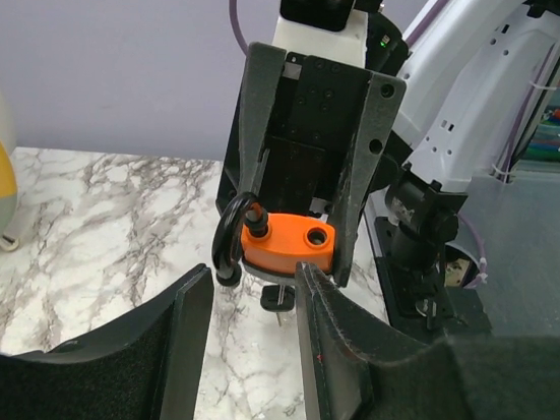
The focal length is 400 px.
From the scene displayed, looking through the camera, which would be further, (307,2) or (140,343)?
(307,2)

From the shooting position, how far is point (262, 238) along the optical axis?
6.94 inches

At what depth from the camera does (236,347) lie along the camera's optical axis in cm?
44.3

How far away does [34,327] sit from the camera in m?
0.441

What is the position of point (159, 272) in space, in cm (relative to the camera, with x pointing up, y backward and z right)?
(-8.3, -52.5, -16.1)

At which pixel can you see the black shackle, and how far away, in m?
[231, 232], 0.140 m

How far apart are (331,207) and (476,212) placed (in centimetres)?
54.5

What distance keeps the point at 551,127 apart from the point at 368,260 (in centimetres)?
61.4

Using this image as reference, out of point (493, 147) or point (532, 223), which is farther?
point (493, 147)

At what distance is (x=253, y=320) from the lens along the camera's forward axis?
1.555 feet

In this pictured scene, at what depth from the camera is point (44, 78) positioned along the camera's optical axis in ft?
2.393

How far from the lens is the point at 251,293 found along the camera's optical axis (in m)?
0.510

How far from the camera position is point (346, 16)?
23.1 centimetres

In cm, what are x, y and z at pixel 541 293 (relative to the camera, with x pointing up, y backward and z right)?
(-11.5, -54.5, 35.8)

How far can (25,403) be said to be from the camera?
4.1 centimetres

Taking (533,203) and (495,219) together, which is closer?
(495,219)

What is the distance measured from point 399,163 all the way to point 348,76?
6.48 inches

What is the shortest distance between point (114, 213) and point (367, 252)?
15.53 inches
